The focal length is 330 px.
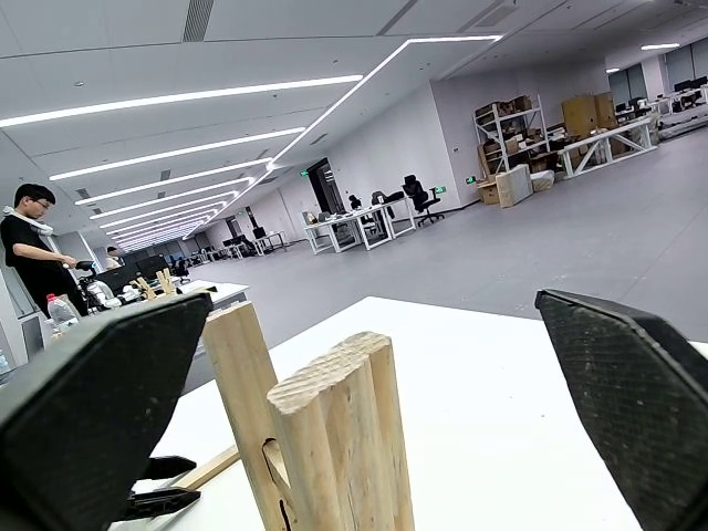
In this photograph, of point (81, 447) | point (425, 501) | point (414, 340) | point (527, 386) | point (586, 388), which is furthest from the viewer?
point (414, 340)

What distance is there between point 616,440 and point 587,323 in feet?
0.079

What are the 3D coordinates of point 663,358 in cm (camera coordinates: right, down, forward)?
(4.9, 1.3, 5.5)

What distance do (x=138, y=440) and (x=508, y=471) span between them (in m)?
0.333

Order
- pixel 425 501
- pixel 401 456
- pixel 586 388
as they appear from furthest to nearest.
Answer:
pixel 425 501, pixel 401 456, pixel 586 388

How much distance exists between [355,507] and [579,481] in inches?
10.21

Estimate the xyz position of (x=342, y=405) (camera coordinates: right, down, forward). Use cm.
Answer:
(-0.8, 4.0, 10.8)

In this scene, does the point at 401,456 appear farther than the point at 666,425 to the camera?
Yes

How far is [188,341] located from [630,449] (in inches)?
3.87

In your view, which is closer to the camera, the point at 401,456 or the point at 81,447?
the point at 81,447

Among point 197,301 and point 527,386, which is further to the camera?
point 527,386

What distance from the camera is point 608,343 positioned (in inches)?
2.65

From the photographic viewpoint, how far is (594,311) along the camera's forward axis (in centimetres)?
7.2

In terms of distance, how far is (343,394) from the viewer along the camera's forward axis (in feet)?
0.357

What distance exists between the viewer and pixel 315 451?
102 millimetres

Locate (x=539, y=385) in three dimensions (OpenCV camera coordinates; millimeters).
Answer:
(205, 123, 399)

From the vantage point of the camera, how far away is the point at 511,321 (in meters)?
0.557

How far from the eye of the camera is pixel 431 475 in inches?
13.17

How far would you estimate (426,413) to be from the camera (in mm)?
420

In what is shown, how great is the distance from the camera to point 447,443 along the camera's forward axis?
1.199ft

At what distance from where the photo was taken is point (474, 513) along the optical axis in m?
0.285

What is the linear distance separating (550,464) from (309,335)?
1.981 feet

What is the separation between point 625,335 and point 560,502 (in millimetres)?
286
